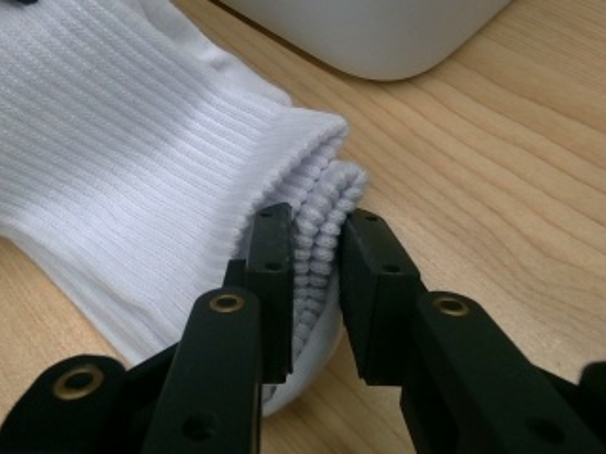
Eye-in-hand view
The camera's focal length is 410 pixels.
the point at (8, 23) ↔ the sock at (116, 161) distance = 4 cm
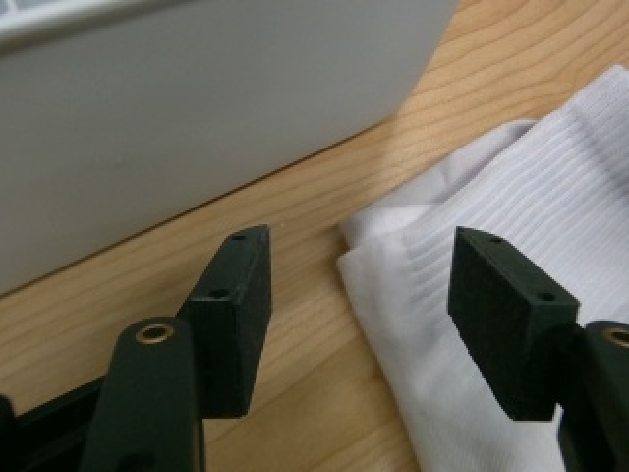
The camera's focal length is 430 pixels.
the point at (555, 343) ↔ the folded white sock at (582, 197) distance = 19 cm
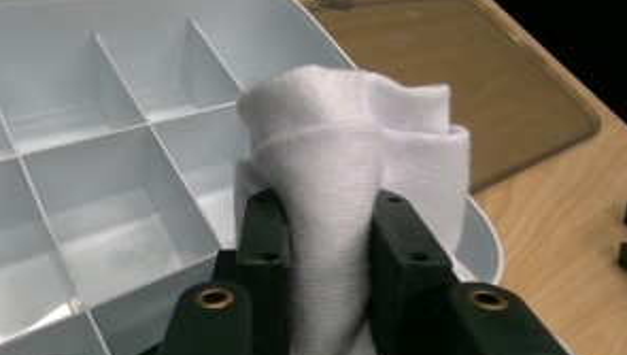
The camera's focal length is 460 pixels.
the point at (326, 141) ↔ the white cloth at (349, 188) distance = 1 cm
